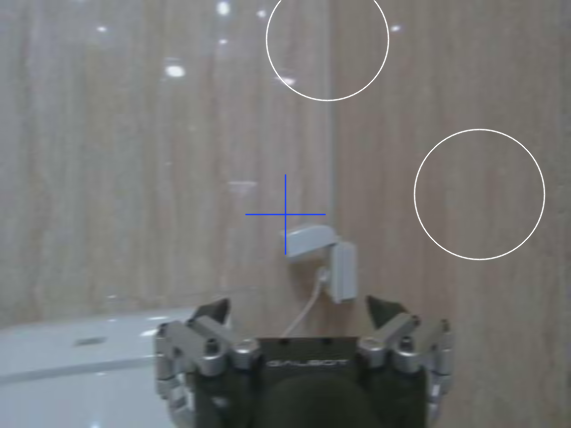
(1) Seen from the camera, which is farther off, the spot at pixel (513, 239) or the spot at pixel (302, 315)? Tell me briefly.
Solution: the spot at pixel (302, 315)
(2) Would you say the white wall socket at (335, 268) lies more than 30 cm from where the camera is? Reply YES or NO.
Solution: YES
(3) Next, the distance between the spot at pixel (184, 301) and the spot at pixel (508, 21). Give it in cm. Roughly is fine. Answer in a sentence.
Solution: The distance is about 63 cm.
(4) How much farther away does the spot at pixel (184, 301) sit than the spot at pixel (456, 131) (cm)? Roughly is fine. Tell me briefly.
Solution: 24 cm more distance.
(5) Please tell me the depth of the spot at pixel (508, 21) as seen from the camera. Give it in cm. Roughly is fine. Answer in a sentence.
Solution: The depth is 31 cm.
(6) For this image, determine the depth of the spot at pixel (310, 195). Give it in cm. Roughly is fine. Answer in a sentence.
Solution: That's 69 cm.
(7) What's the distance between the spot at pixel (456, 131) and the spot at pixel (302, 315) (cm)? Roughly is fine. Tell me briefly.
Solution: Around 42 cm, point to point.
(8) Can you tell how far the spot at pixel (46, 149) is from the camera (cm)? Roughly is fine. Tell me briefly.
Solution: About 60 cm.
